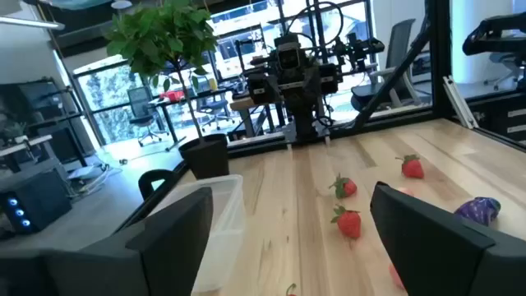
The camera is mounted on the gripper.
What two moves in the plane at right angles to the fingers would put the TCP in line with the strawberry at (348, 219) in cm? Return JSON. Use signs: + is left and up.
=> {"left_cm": -10.0, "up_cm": -15.3}
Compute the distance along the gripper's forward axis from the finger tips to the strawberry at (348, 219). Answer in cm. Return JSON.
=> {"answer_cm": 20.9}
